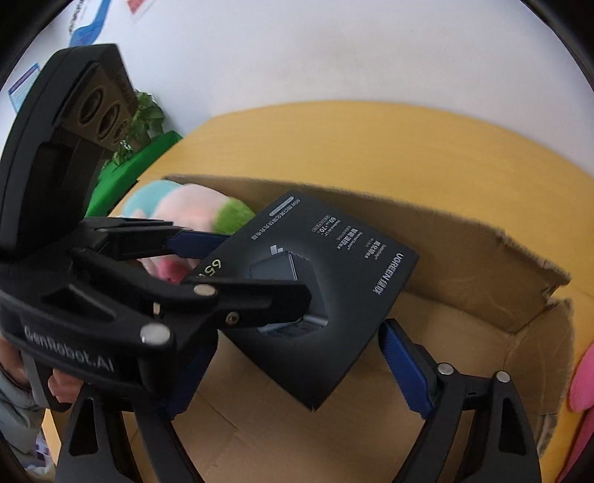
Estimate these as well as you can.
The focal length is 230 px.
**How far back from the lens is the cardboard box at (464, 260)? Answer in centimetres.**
11.5 centimeters

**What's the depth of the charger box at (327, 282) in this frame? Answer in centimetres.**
11.1 centimeters

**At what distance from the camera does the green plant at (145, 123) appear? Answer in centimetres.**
75.1 centimeters

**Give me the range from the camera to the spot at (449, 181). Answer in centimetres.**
22.8 centimeters

